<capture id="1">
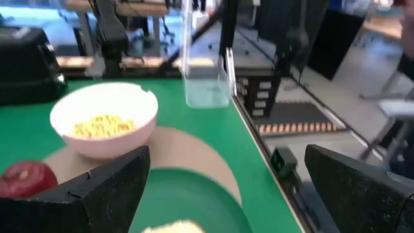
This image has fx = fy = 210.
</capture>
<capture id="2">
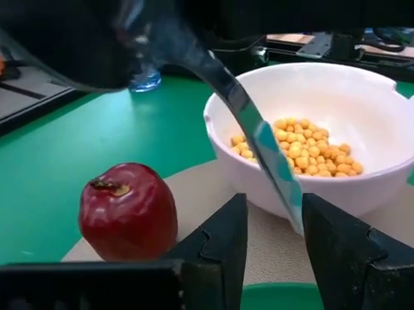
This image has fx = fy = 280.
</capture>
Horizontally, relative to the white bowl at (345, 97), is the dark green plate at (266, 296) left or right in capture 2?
left

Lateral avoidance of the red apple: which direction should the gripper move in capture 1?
right

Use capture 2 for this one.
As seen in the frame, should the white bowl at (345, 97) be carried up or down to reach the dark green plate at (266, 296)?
down

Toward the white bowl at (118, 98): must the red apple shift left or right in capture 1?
right

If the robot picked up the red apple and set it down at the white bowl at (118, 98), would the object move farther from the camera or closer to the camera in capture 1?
farther

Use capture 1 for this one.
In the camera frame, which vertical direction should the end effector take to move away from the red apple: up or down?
up

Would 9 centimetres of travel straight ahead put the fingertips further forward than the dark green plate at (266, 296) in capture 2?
yes

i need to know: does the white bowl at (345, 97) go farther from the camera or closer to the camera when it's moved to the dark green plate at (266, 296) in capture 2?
closer

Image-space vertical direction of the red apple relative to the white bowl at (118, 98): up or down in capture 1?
down

